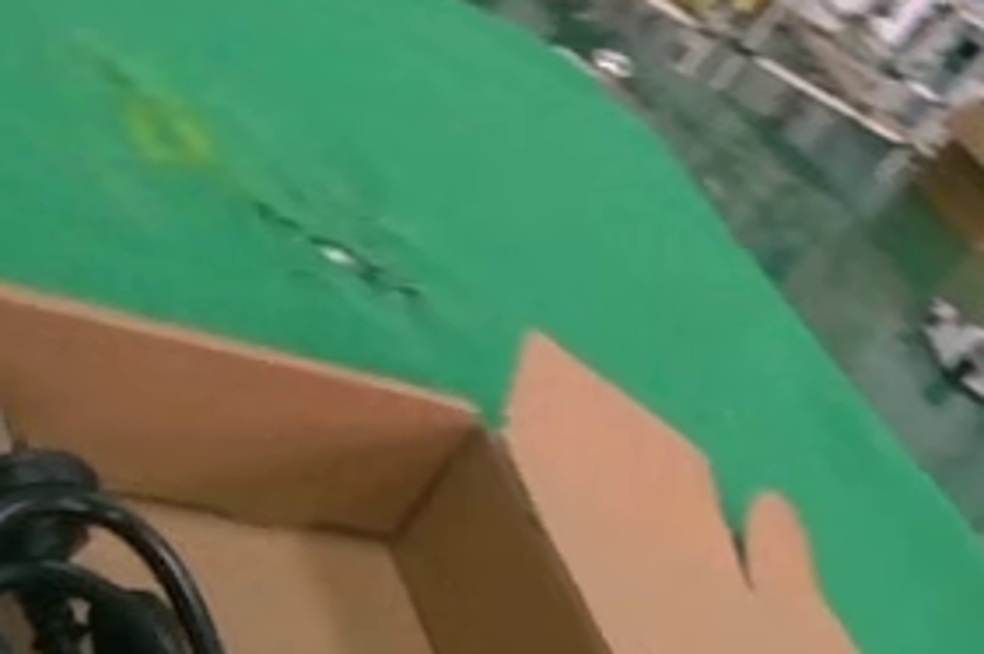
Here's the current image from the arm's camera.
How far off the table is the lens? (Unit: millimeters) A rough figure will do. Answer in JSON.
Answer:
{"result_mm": 243}
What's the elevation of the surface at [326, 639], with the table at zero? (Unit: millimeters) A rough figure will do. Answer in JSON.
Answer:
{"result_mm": 0}
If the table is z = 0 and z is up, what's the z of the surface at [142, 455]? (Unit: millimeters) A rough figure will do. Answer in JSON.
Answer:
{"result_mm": 20}
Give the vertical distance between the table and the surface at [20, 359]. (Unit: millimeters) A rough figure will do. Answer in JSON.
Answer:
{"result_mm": 43}
